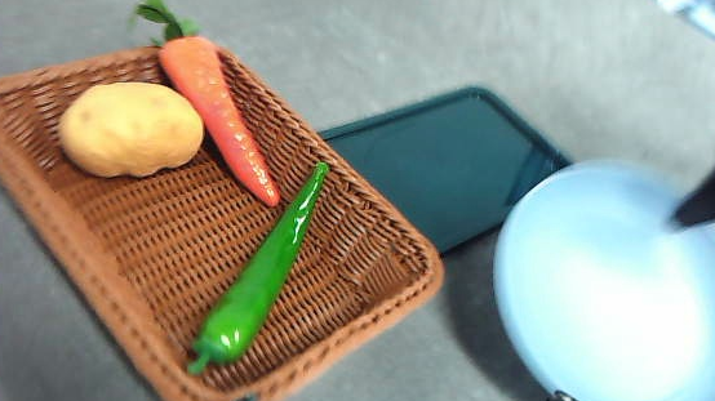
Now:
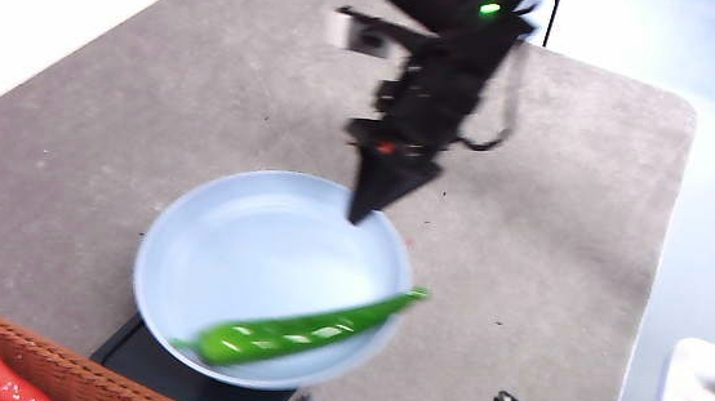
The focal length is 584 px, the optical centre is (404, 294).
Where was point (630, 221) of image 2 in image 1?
out of view
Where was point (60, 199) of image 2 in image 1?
[298, 14]
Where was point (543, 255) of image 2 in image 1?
out of view
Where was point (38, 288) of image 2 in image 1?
[258, 71]
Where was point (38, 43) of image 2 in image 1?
out of view
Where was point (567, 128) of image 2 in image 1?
out of view
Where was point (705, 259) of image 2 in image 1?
out of view
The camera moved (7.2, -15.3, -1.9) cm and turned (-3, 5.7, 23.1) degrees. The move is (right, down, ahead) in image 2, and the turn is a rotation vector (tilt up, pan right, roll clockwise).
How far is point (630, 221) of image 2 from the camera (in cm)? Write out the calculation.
Same point in image 1: out of view, so can't triangulate
Estimated depth ≈ 68.2 cm
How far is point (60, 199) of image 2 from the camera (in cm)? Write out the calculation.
Same point in image 1: (298, 14)
Lens distortion: small
Corrected for the turn = (298, 14) rotated by (3, -5.7, -23.1) degrees = (120, 47)
Shift in y = 47 - 199 = -152 px
Pixels from centre = 47 - 294 = -247 px
Depth = (focal length × move down - pixels from centre × move ahead) / shift = (584 × (-15.3) - (-247) × (-1.9)) / (-152) = (-8935.2 - 469.3) / (-152) = -9404.5 / (-152) = 61.9 cm
